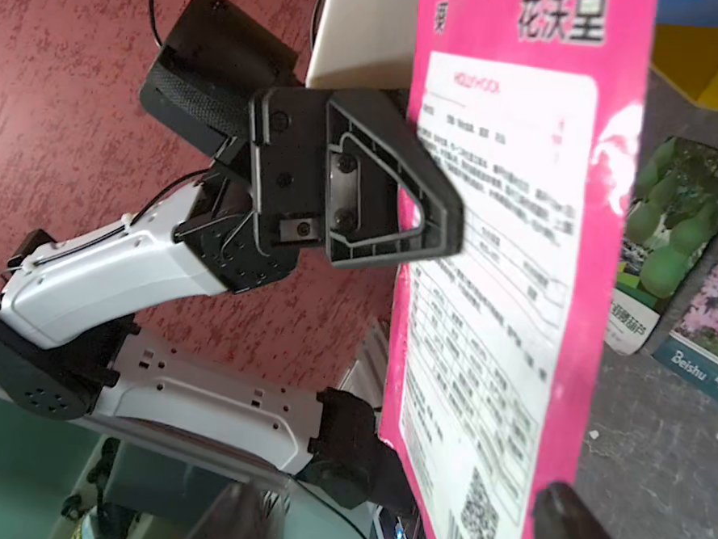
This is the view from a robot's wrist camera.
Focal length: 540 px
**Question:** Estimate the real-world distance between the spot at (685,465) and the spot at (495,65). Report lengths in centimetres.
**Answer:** 35.3

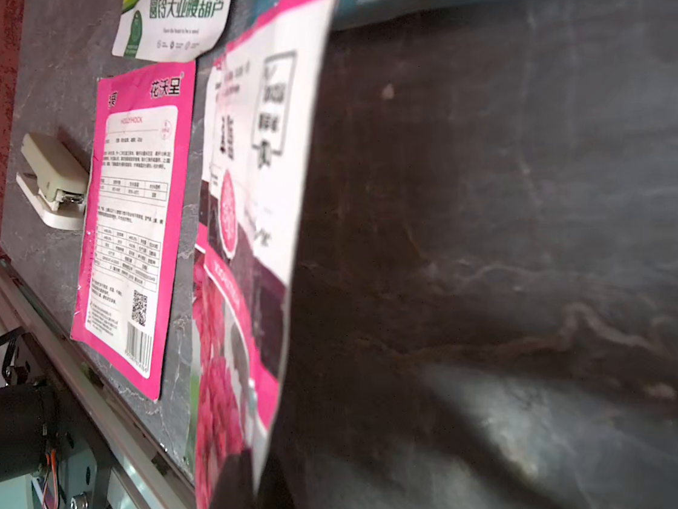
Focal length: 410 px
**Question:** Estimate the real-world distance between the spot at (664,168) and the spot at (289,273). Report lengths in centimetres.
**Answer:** 8.3

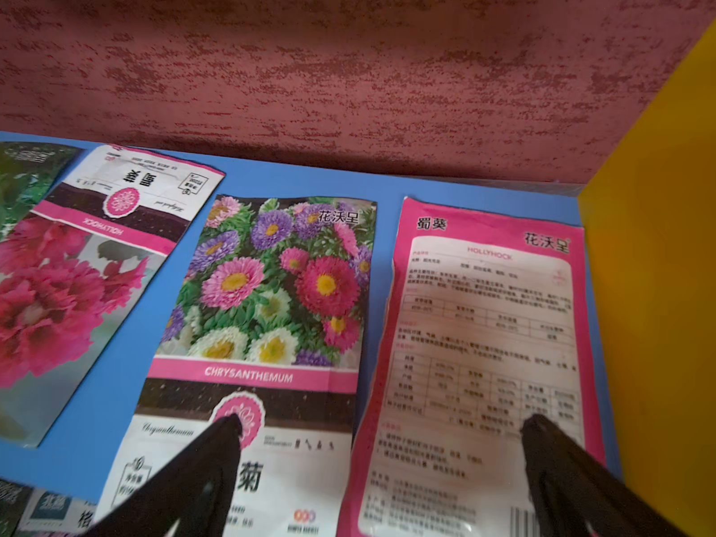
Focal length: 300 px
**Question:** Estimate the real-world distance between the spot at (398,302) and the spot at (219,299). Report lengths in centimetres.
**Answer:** 10.3

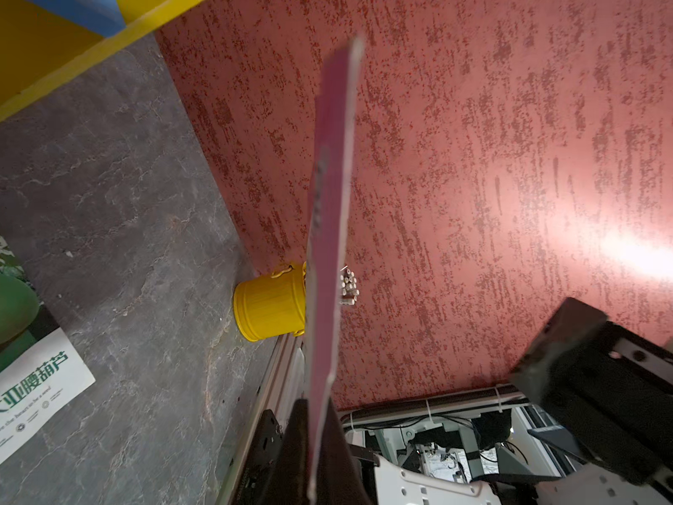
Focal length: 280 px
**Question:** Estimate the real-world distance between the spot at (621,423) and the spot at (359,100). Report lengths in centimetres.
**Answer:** 45.0

